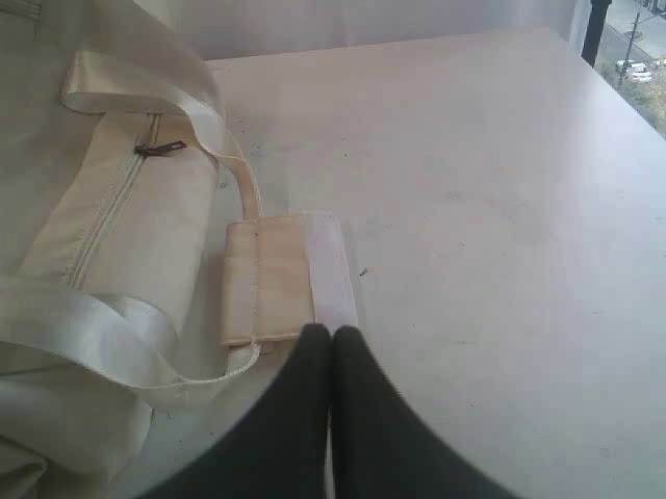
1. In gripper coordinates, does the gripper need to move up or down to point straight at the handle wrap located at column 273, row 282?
down
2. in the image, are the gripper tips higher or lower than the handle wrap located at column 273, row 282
lower
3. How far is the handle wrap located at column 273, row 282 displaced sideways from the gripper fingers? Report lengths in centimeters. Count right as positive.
-3.4
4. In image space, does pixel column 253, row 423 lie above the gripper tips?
no
